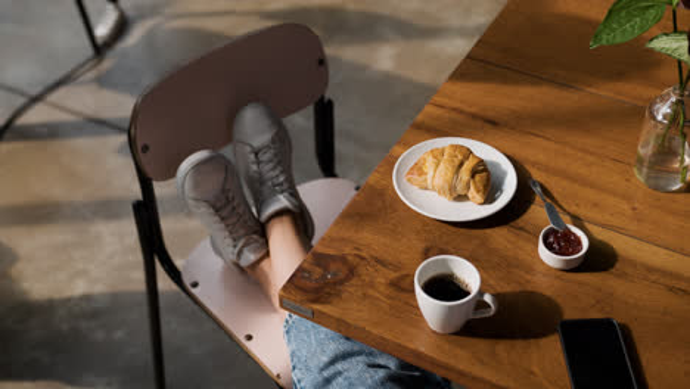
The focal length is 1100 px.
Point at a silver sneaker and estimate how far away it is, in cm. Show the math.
Location: (269, 165)
Edges: (245, 106), (308, 240)
Size in pixels = sqrt((308 - 245)^2 + (240 - 106)^2) = 148 px
True size ≈ 27.9 cm
Distance = focal length * true size / size in pixels = 1100 * 27.9 / 148 = 207.4 cm
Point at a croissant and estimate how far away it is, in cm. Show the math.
Location: (451, 173)
Edges: (412, 167), (490, 180)
Size in pixels = sqrt((490 - 412)^2 + (180 - 167)^2) = 79 px
True size ≈ 12.2 cm
Distance = focal length * true size / size in pixels = 1100 * 12.2 / 79 = 169.9 cm
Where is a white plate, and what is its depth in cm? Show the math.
Location: (463, 204)
Edges: (394, 183), (516, 183)
Size in pixels = 516 - 394 = 122 px
True size ≈ 19.1 cm
Distance = focal length * true size / size in pixels = 1100 * 19.1 / 122 = 172.2 cm
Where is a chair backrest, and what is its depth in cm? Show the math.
Location: (224, 93)
Edges: (130, 148), (320, 41)
Size in pixels = sqrt((320 - 130)^2 + (148 - 41)^2) = 218 px
True size ≈ 38.0 cm
Distance = focal length * true size / size in pixels = 1100 * 38.0 / 218 = 191.7 cm
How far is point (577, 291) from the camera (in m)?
1.580
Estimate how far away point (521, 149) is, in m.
1.780
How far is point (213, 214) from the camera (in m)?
1.971
